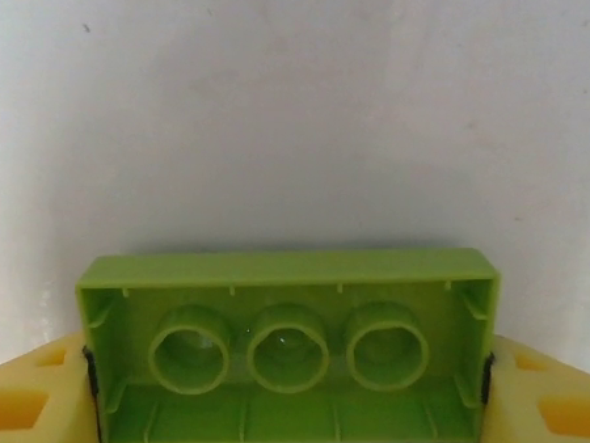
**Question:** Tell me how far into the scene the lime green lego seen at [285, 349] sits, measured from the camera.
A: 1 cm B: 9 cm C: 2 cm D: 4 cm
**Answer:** B

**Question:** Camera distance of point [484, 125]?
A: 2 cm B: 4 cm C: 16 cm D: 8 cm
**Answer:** D

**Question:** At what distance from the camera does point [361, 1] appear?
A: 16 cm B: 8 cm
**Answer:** B

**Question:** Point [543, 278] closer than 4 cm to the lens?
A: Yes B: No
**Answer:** B

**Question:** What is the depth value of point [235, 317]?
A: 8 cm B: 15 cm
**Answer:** A

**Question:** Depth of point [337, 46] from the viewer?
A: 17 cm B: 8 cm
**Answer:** B

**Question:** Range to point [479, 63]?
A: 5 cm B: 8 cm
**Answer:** B

